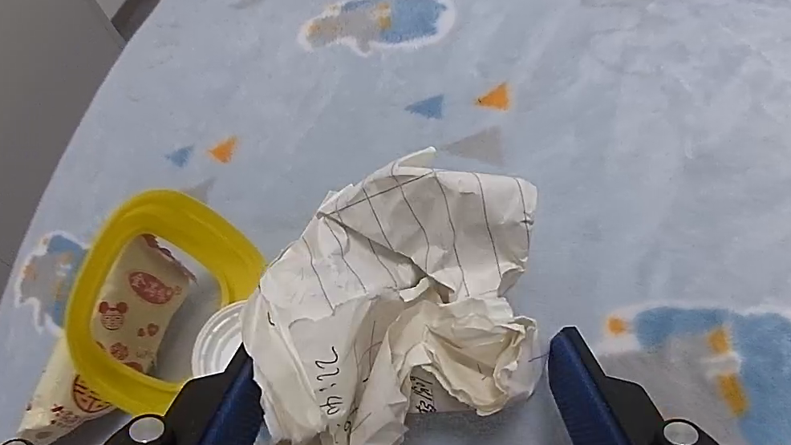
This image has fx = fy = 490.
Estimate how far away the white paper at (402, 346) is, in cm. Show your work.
Actual span: about 5.8 cm
Endpoints: (283, 254), (488, 413)
Span in the image = sqrt((488 - 283)^2 + (413 - 254)^2) = 259 px
Depth = focal length * actual span / span in the image = 490 * 5.8 / 259 = 11.0 cm
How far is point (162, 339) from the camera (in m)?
0.18
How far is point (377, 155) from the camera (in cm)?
20.4
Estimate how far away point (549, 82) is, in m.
0.20
